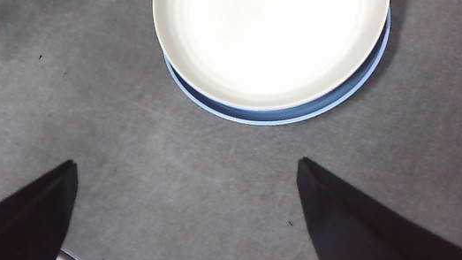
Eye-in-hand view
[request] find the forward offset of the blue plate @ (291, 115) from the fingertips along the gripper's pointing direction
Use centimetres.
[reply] 18.9
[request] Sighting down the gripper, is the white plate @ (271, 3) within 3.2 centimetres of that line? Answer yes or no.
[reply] No
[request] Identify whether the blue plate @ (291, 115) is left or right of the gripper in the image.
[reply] right
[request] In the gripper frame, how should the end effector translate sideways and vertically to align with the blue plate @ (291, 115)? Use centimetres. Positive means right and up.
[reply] 8.5, -7.6
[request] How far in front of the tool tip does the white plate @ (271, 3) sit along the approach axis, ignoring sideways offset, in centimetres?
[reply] 26.3
